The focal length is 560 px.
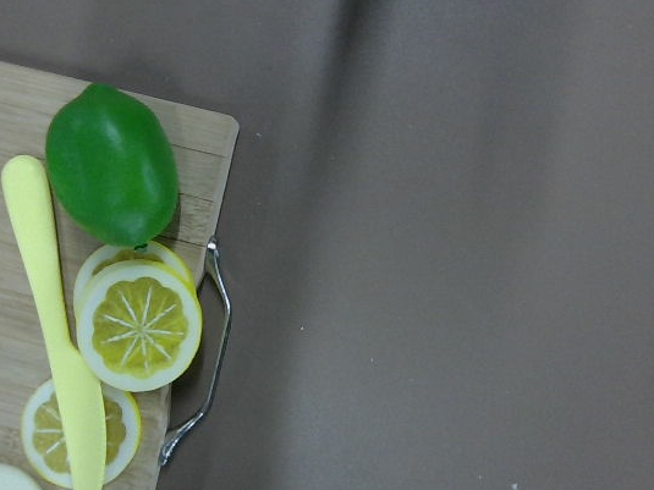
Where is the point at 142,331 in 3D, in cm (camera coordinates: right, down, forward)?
(-8.5, 4.0, 26.1)

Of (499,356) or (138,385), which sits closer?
(138,385)

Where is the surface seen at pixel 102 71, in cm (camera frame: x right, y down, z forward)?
(-11.6, -9.0, 28.7)

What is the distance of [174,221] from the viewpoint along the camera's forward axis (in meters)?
0.274

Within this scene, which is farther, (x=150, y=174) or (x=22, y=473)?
(x=22, y=473)

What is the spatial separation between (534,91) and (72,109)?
0.720 ft

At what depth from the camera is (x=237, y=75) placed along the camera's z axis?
11.28 inches

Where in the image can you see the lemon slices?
[141, 323]

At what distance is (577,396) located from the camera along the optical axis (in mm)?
294

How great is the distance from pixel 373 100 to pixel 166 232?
12.3 centimetres

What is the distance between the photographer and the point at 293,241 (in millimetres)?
291

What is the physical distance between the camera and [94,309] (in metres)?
0.260

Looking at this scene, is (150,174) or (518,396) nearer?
(150,174)

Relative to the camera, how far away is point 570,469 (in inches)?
11.66

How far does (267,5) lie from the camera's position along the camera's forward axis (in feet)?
0.934

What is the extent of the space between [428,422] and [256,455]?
91 millimetres

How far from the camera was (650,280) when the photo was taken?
0.292m

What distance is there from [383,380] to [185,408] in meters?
0.103
